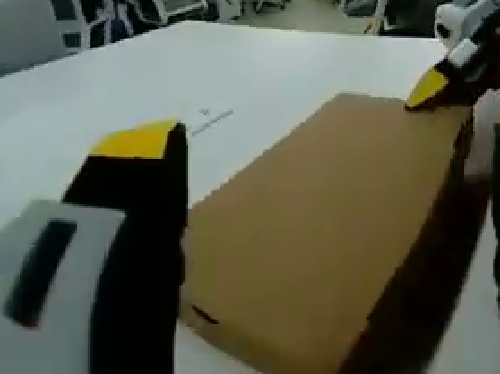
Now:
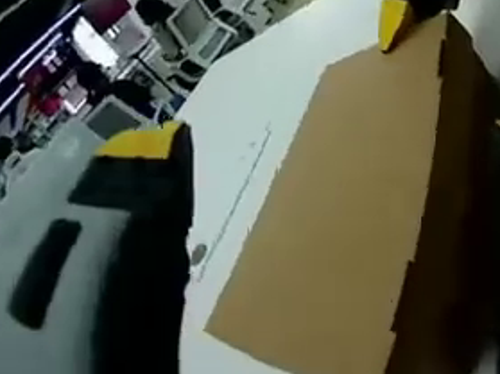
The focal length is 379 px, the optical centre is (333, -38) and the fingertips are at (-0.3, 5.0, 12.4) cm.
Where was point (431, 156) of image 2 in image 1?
[427, 208]
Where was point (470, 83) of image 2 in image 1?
[457, 171]
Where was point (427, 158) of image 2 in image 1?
[424, 208]
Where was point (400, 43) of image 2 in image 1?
[425, 109]
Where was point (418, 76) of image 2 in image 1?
[433, 141]
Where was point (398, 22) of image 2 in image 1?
[433, 92]
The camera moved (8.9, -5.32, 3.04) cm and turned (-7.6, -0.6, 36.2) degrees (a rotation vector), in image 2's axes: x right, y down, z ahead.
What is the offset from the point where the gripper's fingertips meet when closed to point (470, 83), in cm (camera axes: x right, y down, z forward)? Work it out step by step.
Match in image 1: (457, 171)
Lens distortion: large, but it has little effect on this depth
Corrected for the turn = (457, 171) rotated by (7.6, 0.6, -36.2) degrees = (536, 6)
Parallax in y = 6 - 83 = -77 px
Pixels from centre = 6 - (-38) = 44 px
Depth = (focal length * move down - pixels from centre * move ahead) / parallax = (379 * (-5.32) - 44 * 3.04) / (-77) = (-2016.28 - 133.76) / (-77) = -2150.04 / (-77) = 27.9 cm
Right of the camera ~ 11.0 cm
Down from the camera ~ 9.7 cm
Offset = (right, down, depth) - fingertips = (11.0, 9.7, 27.9) - (-0.3, 5.0, 12.4) = (11.3, 4.7, 15.5) cm
If I closed now, would that point be between the fingertips? no
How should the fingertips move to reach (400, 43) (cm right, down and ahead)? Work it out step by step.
Match in image 1: (425, 109)
Lens distortion: too large to triangulate
Depth by eye ~ 33.4 cm
Right of the camera ~ 6.1 cm
Down from the camera ~ 7.4 cm
Offset = (right, down, depth) - fingertips = (6.1, 7.4, 33.4) - (-0.3, 5.0, 12.4) = (6.4, 2.4, 21.0) cm
If I closed now, would that point be between the fingertips? no
